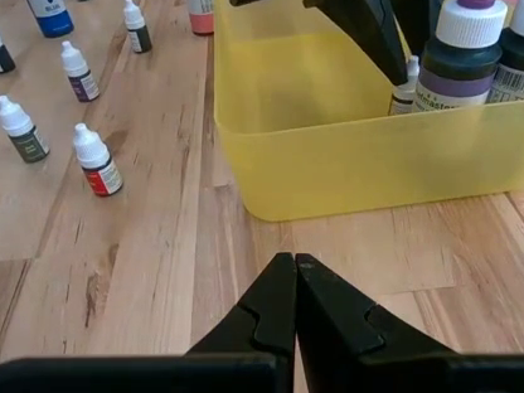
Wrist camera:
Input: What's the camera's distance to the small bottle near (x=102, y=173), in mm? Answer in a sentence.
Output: Measured from the camera, the small bottle near (x=102, y=173) is 249 mm away.
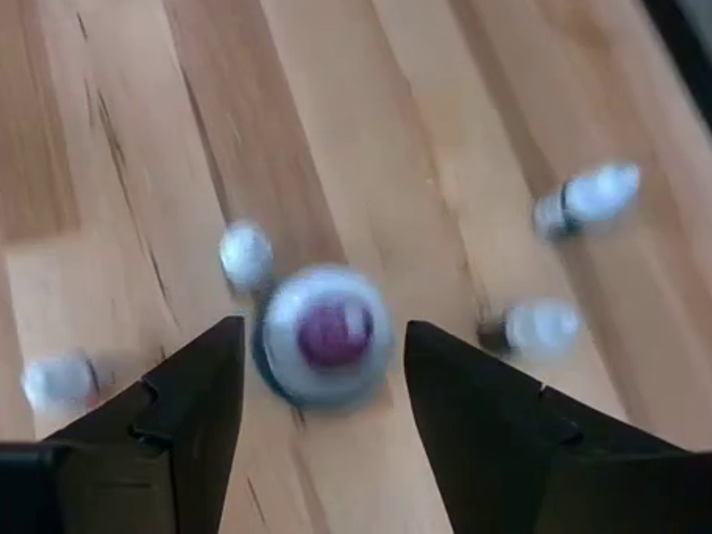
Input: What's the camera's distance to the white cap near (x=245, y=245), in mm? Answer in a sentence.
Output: Measured from the camera, the white cap near (x=245, y=245) is 164 mm away.
